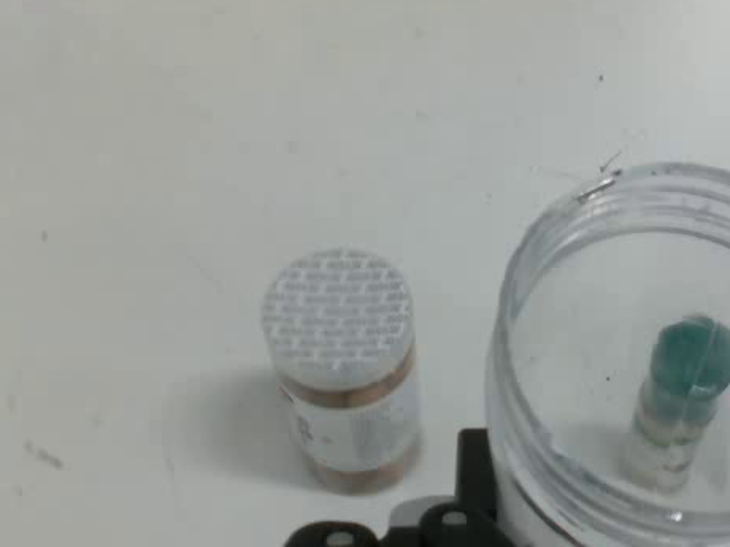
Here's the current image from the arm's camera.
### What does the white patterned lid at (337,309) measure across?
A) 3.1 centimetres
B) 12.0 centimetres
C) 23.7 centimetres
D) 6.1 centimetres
D)

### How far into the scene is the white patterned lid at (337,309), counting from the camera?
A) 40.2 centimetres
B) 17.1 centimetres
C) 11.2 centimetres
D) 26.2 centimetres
A)

